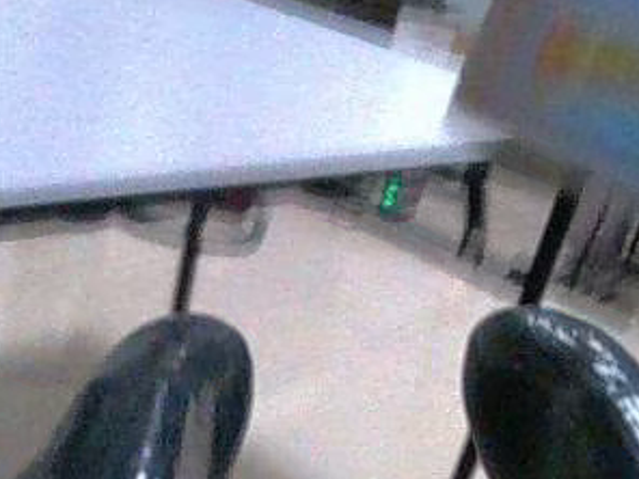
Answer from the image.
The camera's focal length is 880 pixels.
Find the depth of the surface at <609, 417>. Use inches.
The surface at <609, 417> sits about 3.0in away.
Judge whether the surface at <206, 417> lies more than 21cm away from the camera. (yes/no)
No
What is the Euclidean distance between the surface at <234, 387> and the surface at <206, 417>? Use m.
Roughly 0.012m in a straight line.
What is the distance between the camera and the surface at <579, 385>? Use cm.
The depth is 8.1cm.
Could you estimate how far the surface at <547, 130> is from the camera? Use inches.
Around 9.4in.
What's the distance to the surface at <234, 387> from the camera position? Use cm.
9.7cm.
